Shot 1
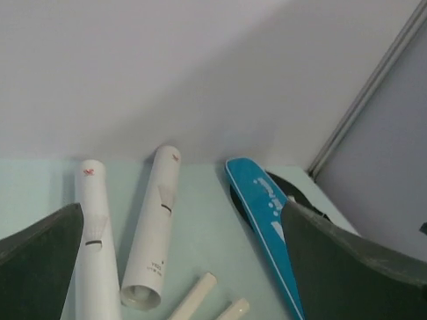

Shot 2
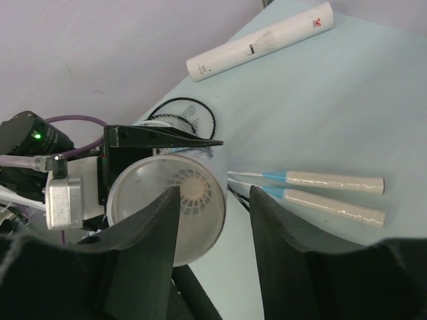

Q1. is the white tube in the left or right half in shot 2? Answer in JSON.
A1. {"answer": "right"}

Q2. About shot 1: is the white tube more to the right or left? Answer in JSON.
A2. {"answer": "left"}

